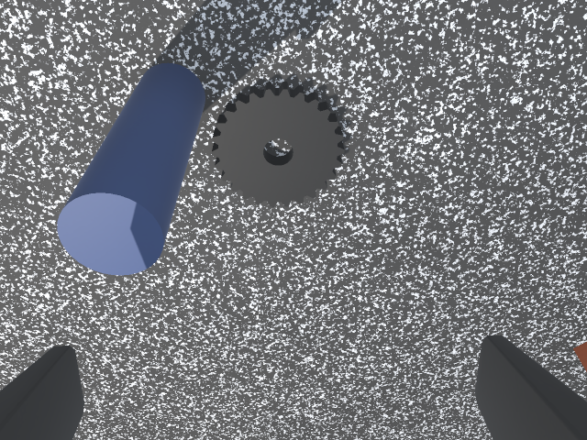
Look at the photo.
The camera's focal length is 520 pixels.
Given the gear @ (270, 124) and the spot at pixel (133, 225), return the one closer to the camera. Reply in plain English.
The spot at pixel (133, 225) is nearer.

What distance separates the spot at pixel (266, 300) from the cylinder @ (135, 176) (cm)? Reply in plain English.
About 13.7cm apart.

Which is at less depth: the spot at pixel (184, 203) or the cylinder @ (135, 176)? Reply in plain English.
Going with the cylinder @ (135, 176).

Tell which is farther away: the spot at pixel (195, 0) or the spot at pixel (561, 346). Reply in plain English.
The spot at pixel (561, 346) lies farther out.

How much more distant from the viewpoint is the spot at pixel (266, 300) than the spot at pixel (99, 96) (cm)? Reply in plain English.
Close to 6.1cm.

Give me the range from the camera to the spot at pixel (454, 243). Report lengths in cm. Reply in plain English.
Maybe 22.8cm.

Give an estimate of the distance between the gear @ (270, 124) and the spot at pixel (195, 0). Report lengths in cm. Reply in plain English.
Somewhere around 4.7cm.

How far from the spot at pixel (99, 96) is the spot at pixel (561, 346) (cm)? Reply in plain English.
~25.1cm

